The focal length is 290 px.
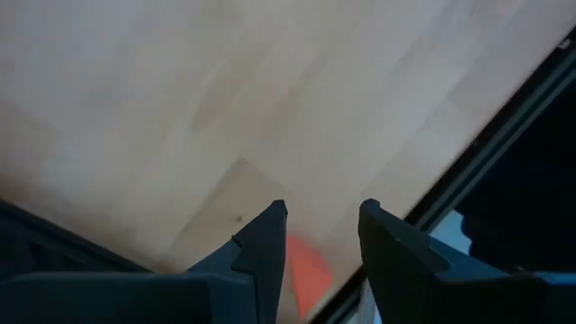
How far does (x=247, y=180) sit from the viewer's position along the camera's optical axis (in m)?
0.202

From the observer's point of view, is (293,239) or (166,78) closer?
(166,78)

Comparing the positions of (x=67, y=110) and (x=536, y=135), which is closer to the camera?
(x=67, y=110)

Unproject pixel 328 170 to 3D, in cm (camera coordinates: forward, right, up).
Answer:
(21.5, 2.8, -0.5)

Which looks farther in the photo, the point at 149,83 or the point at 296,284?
the point at 296,284

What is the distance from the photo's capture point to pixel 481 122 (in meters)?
0.233

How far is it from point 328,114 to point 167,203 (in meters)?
0.124

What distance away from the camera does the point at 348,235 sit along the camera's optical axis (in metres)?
0.241

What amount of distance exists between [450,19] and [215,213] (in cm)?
20.9

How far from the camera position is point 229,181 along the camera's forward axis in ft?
0.655

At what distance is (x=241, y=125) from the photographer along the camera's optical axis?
18.8 cm

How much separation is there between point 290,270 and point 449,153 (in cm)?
16.1

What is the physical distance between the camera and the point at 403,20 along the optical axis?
0.618 feet

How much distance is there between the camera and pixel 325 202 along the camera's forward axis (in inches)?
8.83

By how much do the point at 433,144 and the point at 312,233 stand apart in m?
0.119

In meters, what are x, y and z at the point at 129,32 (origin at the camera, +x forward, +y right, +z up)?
(0.157, -0.087, 0.071)

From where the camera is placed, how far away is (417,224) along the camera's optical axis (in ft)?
0.797

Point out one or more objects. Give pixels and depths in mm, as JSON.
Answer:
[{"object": "red block", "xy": [306, 268], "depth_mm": 242}]
